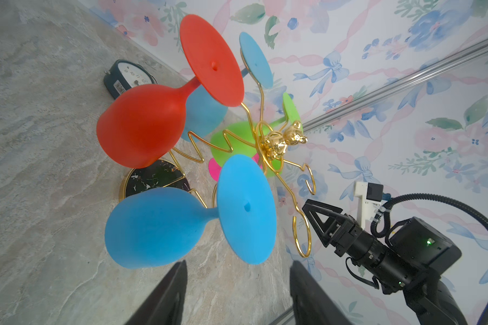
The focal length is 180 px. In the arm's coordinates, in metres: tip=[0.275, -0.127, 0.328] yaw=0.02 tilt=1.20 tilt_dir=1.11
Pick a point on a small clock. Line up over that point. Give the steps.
Small clock: pixel (128, 76)
Where the gripper would land: (71, 275)
Error right in the picture ≈ -0.035 m (as if seen from straight overhead; perspective puts the point's pixel right of the landing spot)
Error up in the picture ≈ 0.334 m
Picture right, in the arm's axes = (cos(yaw), sin(yaw)) = (cos(0.02), sin(0.02)) = (1.000, 0.020)
Picture up, in the arm's axes = (-sin(yaw), cos(yaw)) = (-0.020, 1.000)
Move = error right * picture right + error up * picture up = -0.035 * (1.000, 0.020) + 0.334 * (-0.020, 1.000) = (-0.042, 0.333) m
New position = tip + move = (0.275, -0.127) + (-0.042, 0.333) = (0.233, 0.206) m
Distance to move = sqrt((-0.042)^2 + 0.333^2) = 0.336 m
Already lined up (within 0.02 m)? 0.336 >= 0.02, so no
